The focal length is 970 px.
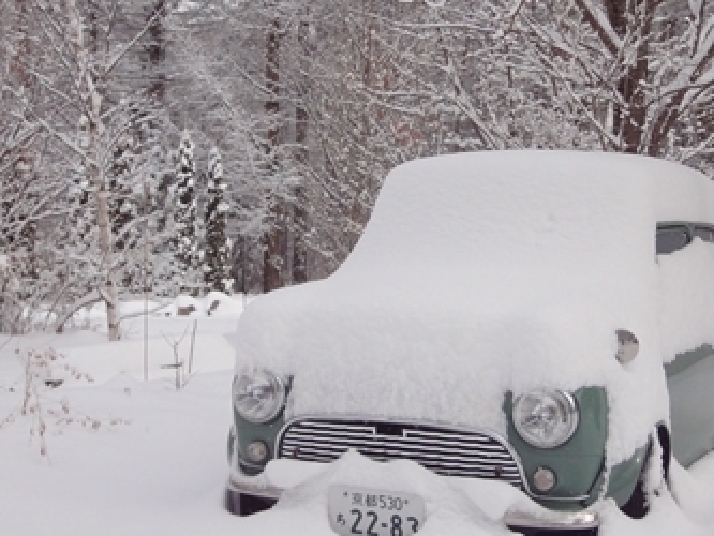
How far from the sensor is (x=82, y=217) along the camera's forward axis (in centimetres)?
1369

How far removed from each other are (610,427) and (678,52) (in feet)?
22.4

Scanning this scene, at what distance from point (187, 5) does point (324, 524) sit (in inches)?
900

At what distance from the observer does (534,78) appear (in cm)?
1035

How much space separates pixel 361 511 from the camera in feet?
11.9

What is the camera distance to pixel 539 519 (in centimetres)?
348

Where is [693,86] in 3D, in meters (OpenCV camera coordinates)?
(2.64, -1.42, 7.49)

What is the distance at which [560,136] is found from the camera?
13.0 m

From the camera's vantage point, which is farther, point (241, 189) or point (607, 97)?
point (241, 189)

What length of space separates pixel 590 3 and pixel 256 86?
15971 mm

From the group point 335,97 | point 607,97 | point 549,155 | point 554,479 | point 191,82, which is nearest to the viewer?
point 554,479

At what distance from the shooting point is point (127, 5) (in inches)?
916

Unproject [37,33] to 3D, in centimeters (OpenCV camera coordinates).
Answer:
(-459, -338, 1491)

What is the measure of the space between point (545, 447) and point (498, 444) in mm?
177

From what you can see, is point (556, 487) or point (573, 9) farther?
point (573, 9)

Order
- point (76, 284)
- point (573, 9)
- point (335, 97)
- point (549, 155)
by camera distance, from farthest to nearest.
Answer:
point (335, 97) → point (76, 284) → point (573, 9) → point (549, 155)

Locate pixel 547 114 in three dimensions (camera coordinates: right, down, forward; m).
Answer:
(2.45, -1.96, 12.42)

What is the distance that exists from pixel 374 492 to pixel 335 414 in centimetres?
35

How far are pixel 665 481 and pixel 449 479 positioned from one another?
1133 mm

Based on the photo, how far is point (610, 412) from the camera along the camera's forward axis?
360 cm

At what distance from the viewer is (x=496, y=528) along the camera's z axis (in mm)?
3530

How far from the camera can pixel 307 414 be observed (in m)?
3.87

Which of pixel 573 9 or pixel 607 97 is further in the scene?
pixel 573 9
